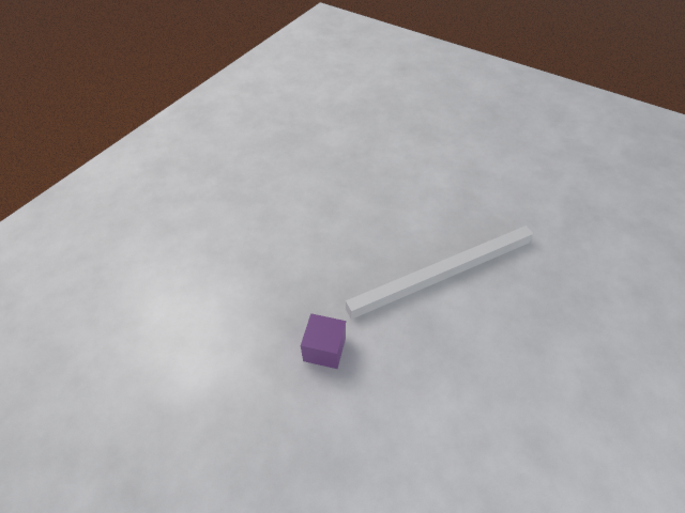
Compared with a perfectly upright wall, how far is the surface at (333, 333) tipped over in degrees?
90 degrees.
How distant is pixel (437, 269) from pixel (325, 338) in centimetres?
18 centimetres.
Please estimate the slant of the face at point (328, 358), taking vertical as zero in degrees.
0 degrees.
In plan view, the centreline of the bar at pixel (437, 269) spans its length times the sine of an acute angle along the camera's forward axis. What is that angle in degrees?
26 degrees.
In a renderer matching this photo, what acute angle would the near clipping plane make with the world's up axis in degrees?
53 degrees.
